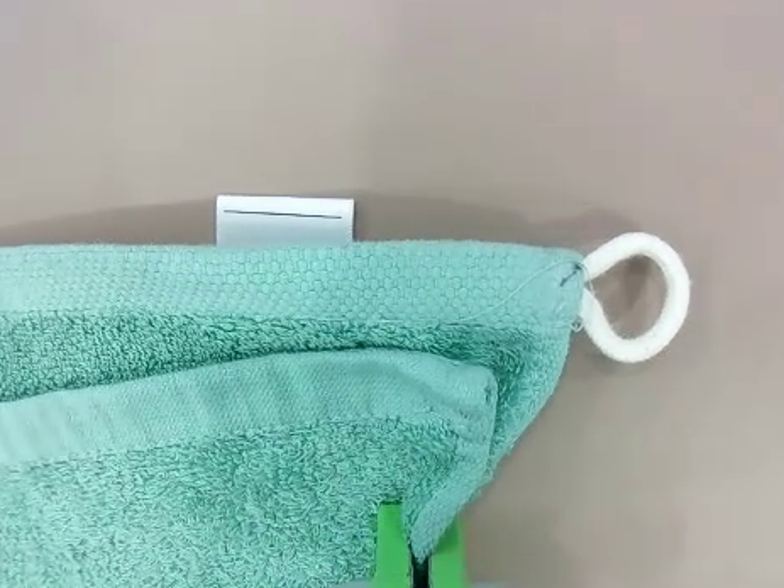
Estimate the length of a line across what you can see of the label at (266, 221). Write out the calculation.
True size ≈ 3.1 cm
Opposite edges: (215, 221), (353, 221)
Apparent size = 353 - 215 = 138 px
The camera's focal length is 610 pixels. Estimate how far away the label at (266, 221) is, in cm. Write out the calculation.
Depth = focal length · true size / apparent size = 610 · 3.1 / 138 = 13.7 cm
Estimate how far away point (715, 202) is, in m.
0.132
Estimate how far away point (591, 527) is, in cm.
16.0
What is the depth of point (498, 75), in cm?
12.2
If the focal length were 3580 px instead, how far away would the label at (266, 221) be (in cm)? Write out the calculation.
Depth = focal length · true size / apparent size = 3580 · 3.1 / 138 = 80.4 cm
